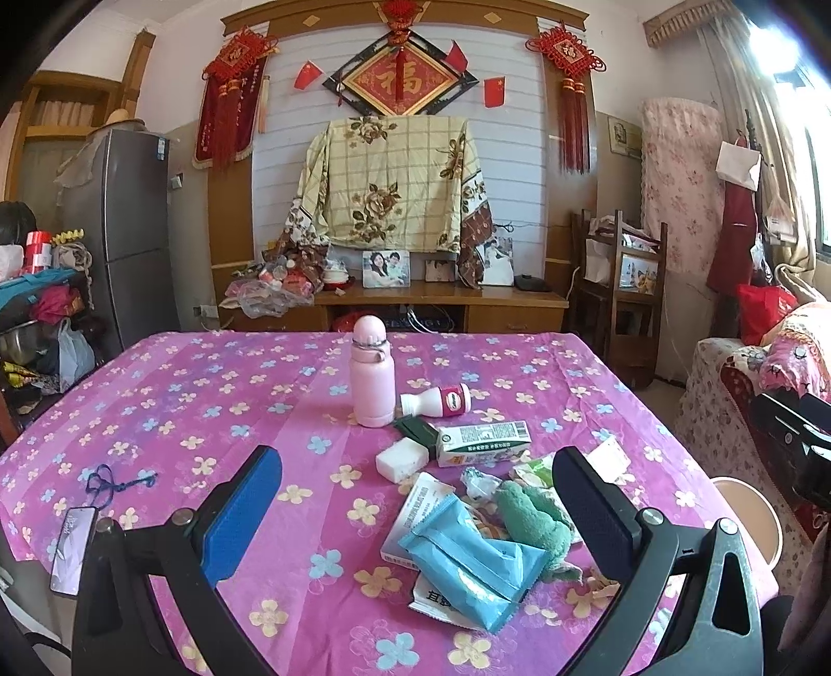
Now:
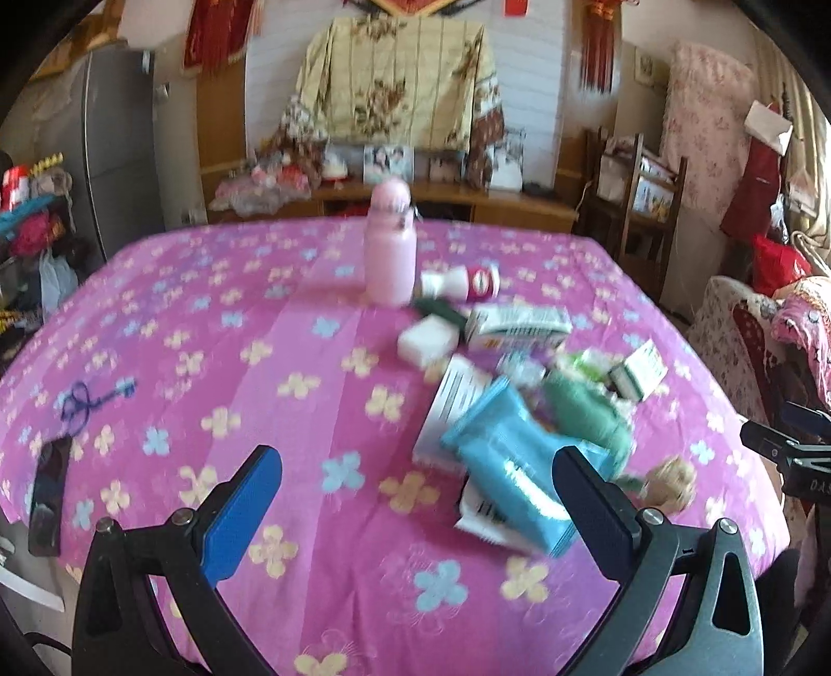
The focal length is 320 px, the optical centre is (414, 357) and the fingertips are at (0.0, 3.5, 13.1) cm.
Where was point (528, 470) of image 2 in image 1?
[465, 567]
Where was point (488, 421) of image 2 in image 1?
[433, 531]
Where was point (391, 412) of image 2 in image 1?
[368, 519]
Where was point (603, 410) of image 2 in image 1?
[544, 513]
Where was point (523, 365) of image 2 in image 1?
[480, 477]
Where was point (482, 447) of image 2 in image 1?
[427, 550]
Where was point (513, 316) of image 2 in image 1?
[475, 434]
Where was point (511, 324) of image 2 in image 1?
[472, 442]
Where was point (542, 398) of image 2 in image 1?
[496, 504]
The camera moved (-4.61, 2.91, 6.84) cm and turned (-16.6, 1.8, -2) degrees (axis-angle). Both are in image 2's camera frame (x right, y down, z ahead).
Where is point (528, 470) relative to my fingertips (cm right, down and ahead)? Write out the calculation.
In image 1: (465, 567)
Lens distortion: large, but it has little effect on this depth
Without the rotation = (465, 567) rotated by (16.6, -1.8, 2) degrees = (444, 454)
Parallax in x = 444 - 528 = -84 px
Pixels from centre = 444 - 414 = 30 px
Depth = (focal length * move right - pixels from centre * move ahead) / parallax = (320 * (-4.61) - 30 * 6.84) / (-84) = (-1475.2 - 205.2) / (-84) = -1680.4 / (-84) = 20.0 cm
Right of the camera ~ 7.8 cm
Down from the camera ~ 7.7 cm
Offset = (right, down, depth) - fingertips = (7.8, 7.7, 20.0) - (0.0, 3.5, 13.1) = (7.8, 4.2, 6.9) cm
Between the fingers? no
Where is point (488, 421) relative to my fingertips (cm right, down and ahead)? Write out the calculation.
In image 1: (433, 531)
Lens distortion: large, but it has little effect on this depth
Without the rotation = (433, 531) rotated by (16.6, -1.8, 2) degrees = (418, 425)
Parallax in x = 418 - 488 = -70 px
Pixels from centre = 418 - 414 = 4 px
Depth = (focal length * move right - pixels from centre * move ahead) / parallax = (320 * (-4.61) - 4 * 6.84) / (-70) = (-1475.2 - 27.36) / (-70) = -1502.56 / (-70) = 21.5 cm
Right of the camera = (x - centre x) * depth / focal length = (488 - 414) * 21.5 / 320 = 5.0 cm
Down from the camera = (y - centre y) * depth / focal length = (421 - 357) * 21.5 / 320 = 4.3 cm
Offset = (right, down, depth) - fingertips = (5.0, 4.3, 21.5) - (0.0, 3.5, 13.1) = (5.0, 0.8, 8.4) cm
Between the fingers? no
